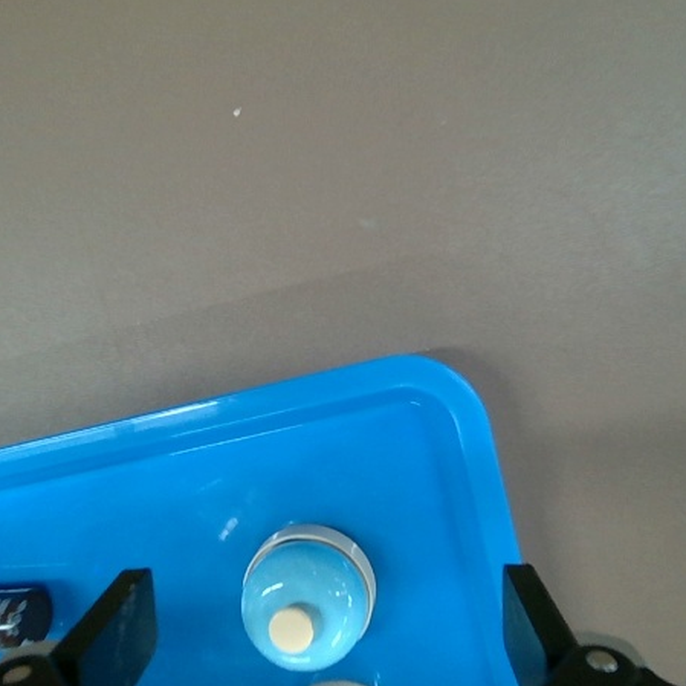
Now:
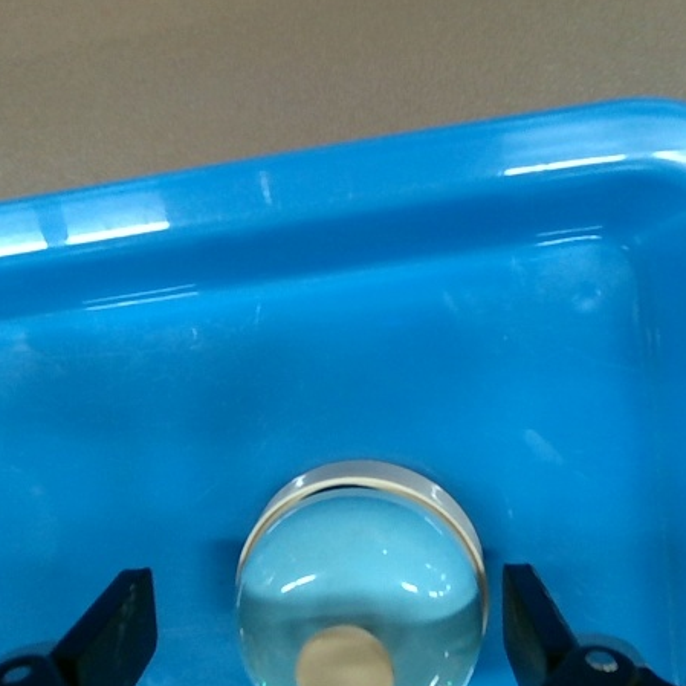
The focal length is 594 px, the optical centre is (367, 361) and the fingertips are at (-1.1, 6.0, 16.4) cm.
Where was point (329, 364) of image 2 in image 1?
[284, 475]
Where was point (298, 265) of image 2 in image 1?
[264, 429]
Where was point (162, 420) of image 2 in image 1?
[199, 510]
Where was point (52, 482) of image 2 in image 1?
[146, 542]
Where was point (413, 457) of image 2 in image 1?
[332, 520]
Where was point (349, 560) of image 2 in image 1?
[294, 577]
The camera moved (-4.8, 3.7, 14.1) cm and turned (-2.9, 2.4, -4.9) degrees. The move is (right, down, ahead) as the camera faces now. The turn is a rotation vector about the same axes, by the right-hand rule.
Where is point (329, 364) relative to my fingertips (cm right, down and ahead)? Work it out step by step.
Same point in image 1: (284, 475)
Lens distortion: small
Without the rotation = (284, 475) rotated by (2.9, -2.4, 4.9) degrees = (251, 436)
Disparity in x = 251 − 329 = -78 px
Pixels from centre = 251 − 367 = -116 px
Depth = (focal length × move right − pixels from centre × move ahead) ÷ disparity = (594 × (-4.8) − (-116) × 14.1) ÷ (-78) = (-2851.2 − (-1635.6)) ÷ (-78) = -1215.6 ÷ (-78) = 15.6 cm
Right of the camera = (x − centre x) × depth ÷ focal length = (329 − 367) × 15.6 ÷ 594 = -1.0 cm
Down from the camera = (y − centre y) × depth ÷ focal length = (364 − 361) × 15.6 ÷ 594 = 0.1 cm
From the fingertips = (right, down, depth) − fingertips = (-1.0, 0.1, 15.6) − (-1.1, 6.0, 16.4) = (0.1, -5.9, -0.8) cm
Between the fingers? no
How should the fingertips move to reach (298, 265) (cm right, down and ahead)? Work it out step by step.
Same point in image 1: (264, 429)
Lens distortion: small
Without the rotation = (264, 429) rotated by (2.9, -2.4, 4.9) degrees = (234, 389)
Disparity in y = 389 − 265 = 124 px
Pixels from centre = 389 − 361 = 28 px
Depth = (focal length × move down − pixels from centre × move ahead) ÷ disparity = (594 × 3.7 − 28 × 14.1) ÷ 124 = (2197.8 − 394.8) ÷ 124 = 1803 ÷ 124 = 14.5 cm
Right of the camera = (x − centre x) × depth ÷ focal length = (298 − 367) × 14.5 ÷ 594 = -1.7 cm
Down from the camera = (y − centre y) × depth ÷ focal length = (265 − 361) × 14.5 ÷ 594 = -2.3 cm
From the fingertips = (right, down, depth) − fingertips = (-1.7, -2.3, 14.5) − (-1.1, 6.0, 16.4) = (-0.6, -8.3, -1.9) cm
Between the fingers? no
